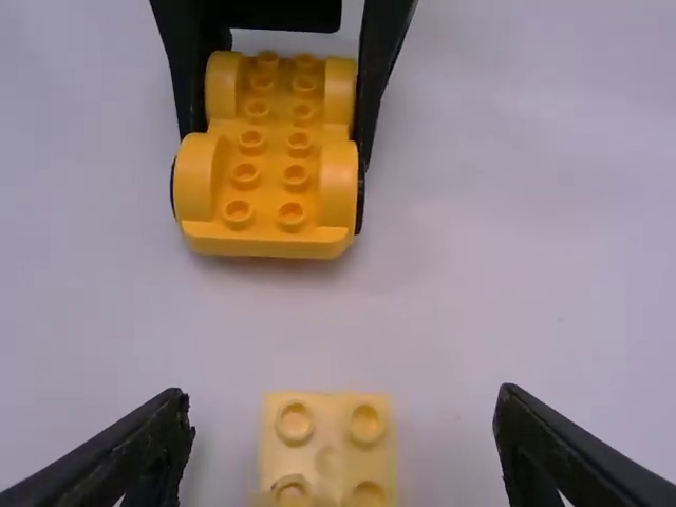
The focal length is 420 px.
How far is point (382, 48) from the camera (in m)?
0.14
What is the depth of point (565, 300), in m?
0.15
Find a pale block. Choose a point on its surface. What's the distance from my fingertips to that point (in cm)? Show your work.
Where the fingertips would meet: pixel (342, 410), depth ≈ 9.5 cm
Pale block: pixel (329, 449), depth ≈ 9.4 cm
Ahead = object depth − fingertip depth = 9.4 − 9.5 = -0.1 cm
Right of the fingertips ≈ -0.3 cm
Down from the fingertips ≈ 0.8 cm
Distance = √(ahead² + right² + down²) = √((-0.1)² + (-0.3)² + 0.8²) = 0.9 cm
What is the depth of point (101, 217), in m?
0.15
